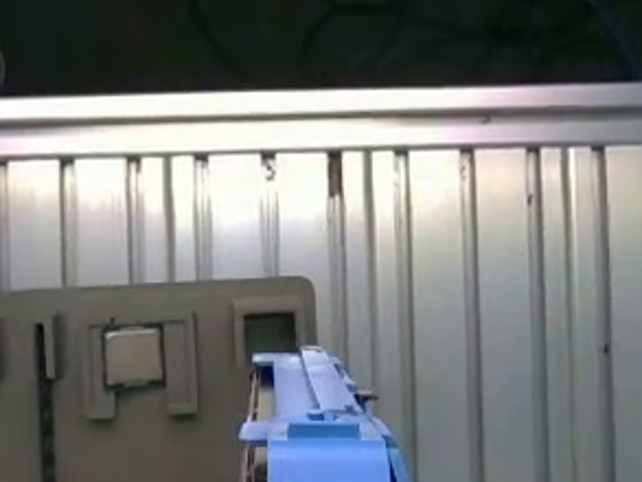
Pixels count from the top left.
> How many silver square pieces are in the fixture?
One
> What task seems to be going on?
Perhaps picking or placing a small chip
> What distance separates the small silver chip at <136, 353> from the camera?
49.3cm
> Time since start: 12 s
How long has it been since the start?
12 s
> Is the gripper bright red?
No, the gripper is blue.
